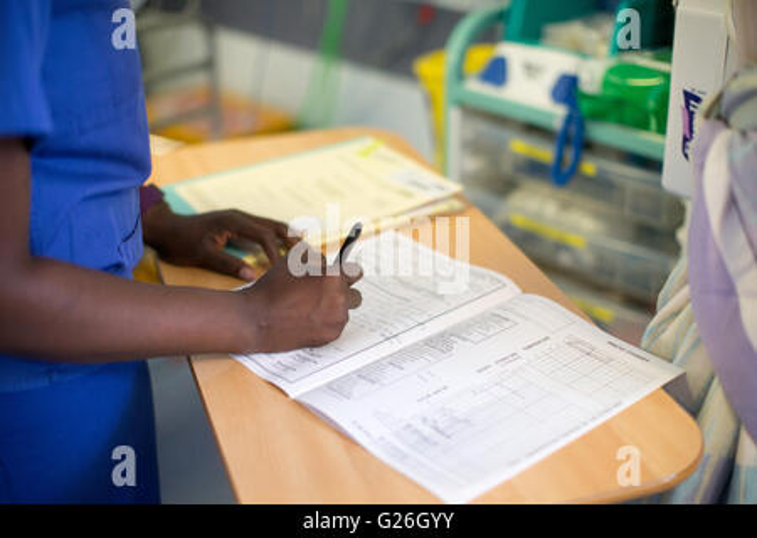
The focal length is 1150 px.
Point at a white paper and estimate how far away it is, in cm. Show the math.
Position in the image: (460, 370)
Endpoints: (238, 357), (675, 377)
Size in the image = √((675 - 238)² + (377 - 357)²) = 437 px
Real size ≈ 37.1 cm
Distance from the camera = focal length · real size / size in the image = 1150 · 37.1 / 437 = 97.6 cm
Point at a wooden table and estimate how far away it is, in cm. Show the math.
Position in the image: (340, 463)
Endpoints: (164, 276), (673, 483)
Size in the image = √((673 - 164)² + (483 - 276)²) = 549 px
Real size ≈ 43.6 cm
Distance from the camera = focal length · real size / size in the image = 1150 · 43.6 / 549 = 91.3 cm
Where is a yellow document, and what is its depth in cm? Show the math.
Position in the image: (322, 187)
Endpoints: (177, 194), (456, 184)
Size in the image = √((456 - 177)² + (194 - 184)²) = 279 px
Real size ≈ 31.7 cm
Distance from the camera = focal length · real size / size in the image = 1150 · 31.7 / 279 = 130.7 cm
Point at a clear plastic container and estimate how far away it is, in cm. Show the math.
Position in the image: (589, 184)
Endpoints: (463, 140), (683, 209)
Size in the image = √((683 - 463)² + (209 - 140)²) = 231 px
Real size ≈ 36.4 cm
Distance from the camera = focal length · real size / size in the image = 1150 · 36.4 / 231 = 181.2 cm
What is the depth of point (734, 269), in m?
0.920
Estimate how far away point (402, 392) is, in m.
0.954
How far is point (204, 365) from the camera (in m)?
0.997
